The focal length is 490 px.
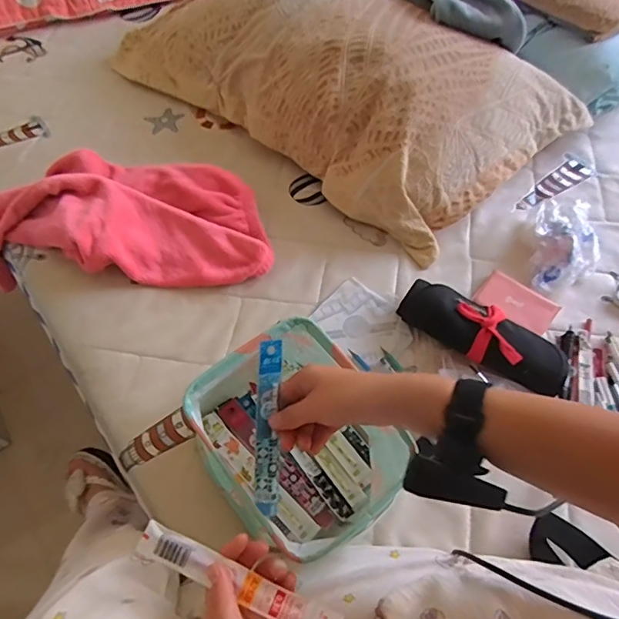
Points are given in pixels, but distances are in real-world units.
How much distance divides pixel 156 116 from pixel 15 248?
0.334 meters

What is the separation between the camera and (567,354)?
63.3 centimetres

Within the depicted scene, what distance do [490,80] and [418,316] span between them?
382mm

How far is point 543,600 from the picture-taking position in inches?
14.70

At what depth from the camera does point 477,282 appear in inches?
27.53

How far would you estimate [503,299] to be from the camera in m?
0.669

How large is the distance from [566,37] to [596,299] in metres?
0.471

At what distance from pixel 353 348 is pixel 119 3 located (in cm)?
89.3

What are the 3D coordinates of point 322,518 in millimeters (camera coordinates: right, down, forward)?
(13, 221, 521)

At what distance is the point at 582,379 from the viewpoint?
0.617m

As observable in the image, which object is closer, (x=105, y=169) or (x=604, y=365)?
(x=604, y=365)

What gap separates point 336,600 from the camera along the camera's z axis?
0.415 m

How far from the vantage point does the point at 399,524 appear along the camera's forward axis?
0.543 meters

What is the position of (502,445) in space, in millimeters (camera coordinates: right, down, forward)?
(141, 100, 361)

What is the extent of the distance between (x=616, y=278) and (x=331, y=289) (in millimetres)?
416

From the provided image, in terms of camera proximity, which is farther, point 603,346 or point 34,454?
point 34,454

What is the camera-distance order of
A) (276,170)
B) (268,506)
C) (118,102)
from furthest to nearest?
(118,102) > (276,170) > (268,506)

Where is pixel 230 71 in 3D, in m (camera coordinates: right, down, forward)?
(-0.130, -0.392, 0.811)

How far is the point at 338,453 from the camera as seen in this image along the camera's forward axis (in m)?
0.551

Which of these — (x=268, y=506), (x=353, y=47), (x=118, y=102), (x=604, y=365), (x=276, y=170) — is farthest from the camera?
(x=118, y=102)

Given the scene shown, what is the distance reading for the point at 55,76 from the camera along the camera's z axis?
920 mm

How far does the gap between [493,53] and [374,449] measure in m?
0.613

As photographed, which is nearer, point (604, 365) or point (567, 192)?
point (604, 365)
